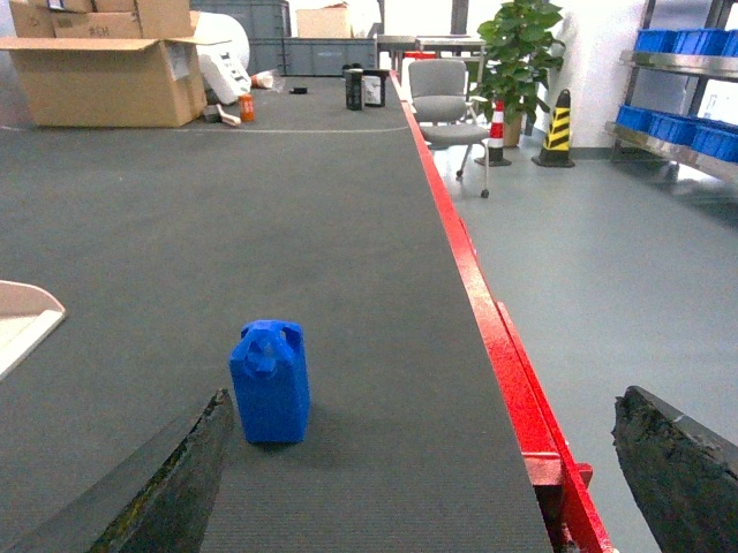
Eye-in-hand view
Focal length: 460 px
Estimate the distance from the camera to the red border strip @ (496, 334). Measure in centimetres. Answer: About 48.7 cm.
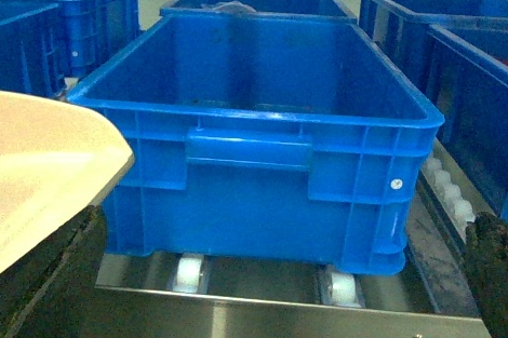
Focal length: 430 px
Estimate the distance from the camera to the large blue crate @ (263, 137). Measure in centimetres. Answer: About 35.1 cm.
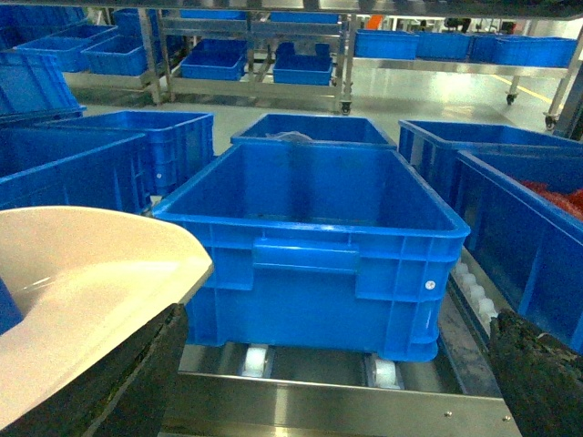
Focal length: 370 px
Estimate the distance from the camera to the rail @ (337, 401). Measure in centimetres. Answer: About 35.8 cm.
